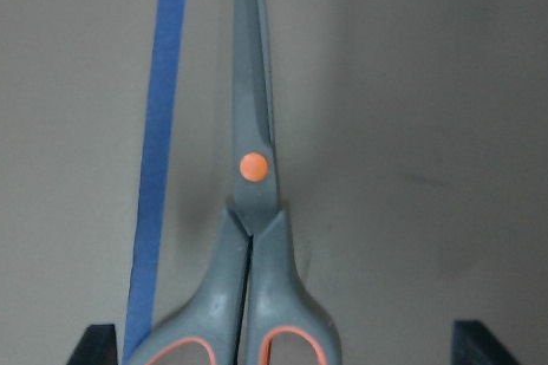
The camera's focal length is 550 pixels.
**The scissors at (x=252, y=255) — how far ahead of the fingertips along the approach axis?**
Only counting the approach direction, the scissors at (x=252, y=255) is forward of the fingertip plane by 37 millimeters.

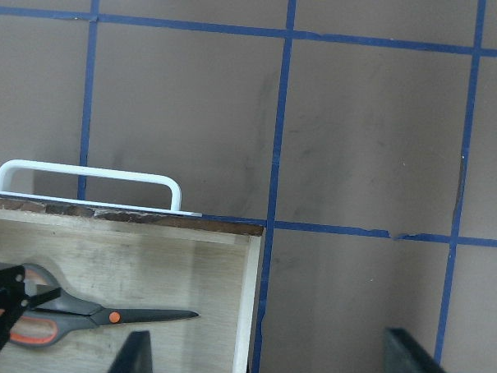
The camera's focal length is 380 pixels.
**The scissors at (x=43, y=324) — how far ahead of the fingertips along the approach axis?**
Only counting the approach direction, the scissors at (x=43, y=324) is forward of the fingertip plane by 204 millimeters.

